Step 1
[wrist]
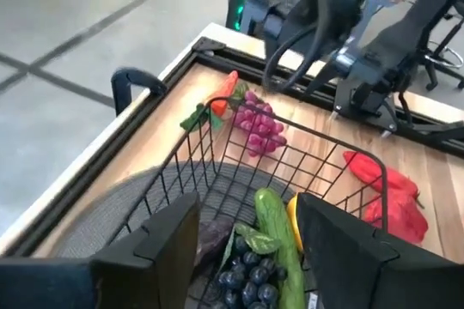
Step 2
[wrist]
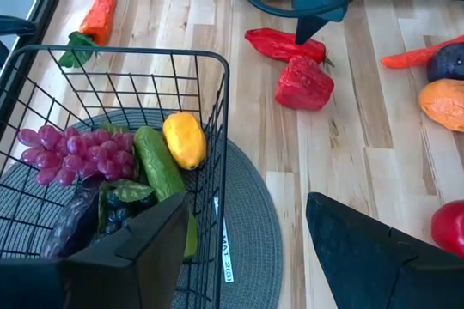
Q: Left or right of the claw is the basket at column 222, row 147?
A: left
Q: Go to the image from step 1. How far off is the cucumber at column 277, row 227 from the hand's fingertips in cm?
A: 24.3
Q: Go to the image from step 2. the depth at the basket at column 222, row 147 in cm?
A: 23.5
